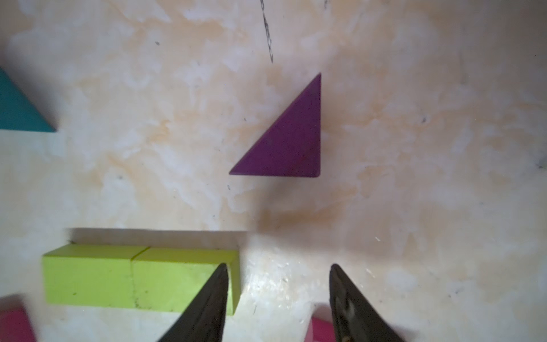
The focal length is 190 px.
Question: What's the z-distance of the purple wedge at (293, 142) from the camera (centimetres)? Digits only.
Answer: 8.4

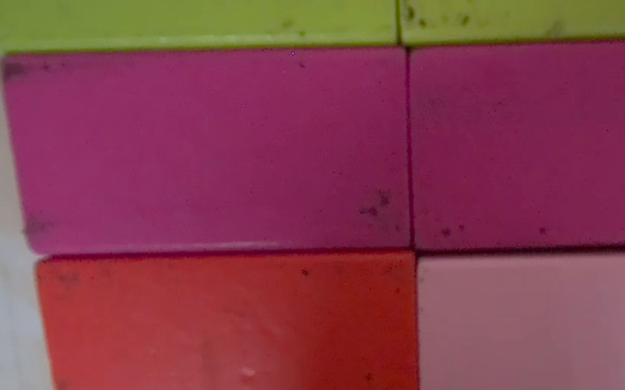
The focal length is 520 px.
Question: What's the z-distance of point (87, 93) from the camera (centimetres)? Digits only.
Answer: 8.9

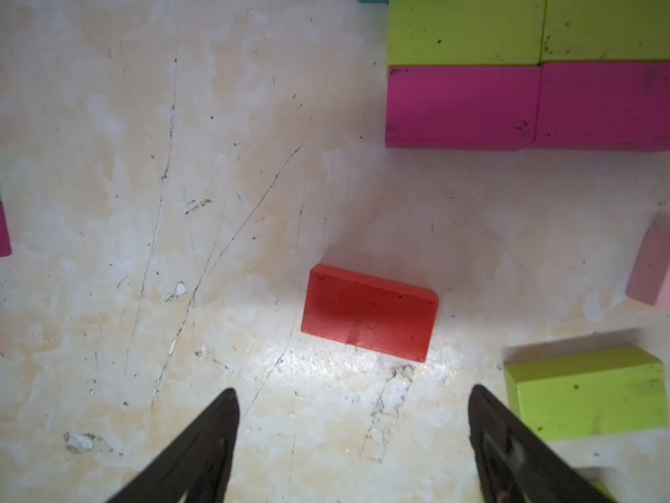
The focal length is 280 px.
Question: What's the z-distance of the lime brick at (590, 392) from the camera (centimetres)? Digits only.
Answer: 11.9

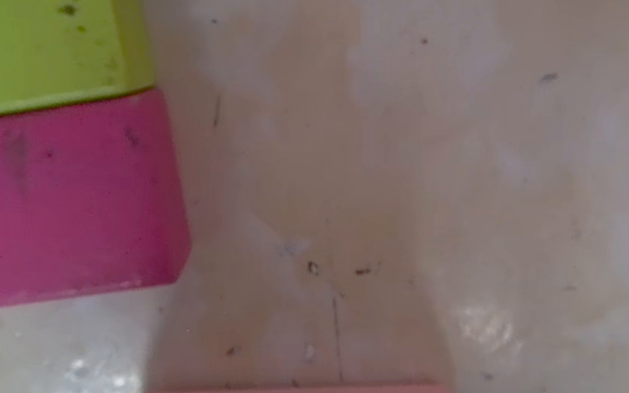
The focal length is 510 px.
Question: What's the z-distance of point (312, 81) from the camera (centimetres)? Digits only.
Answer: 9.0

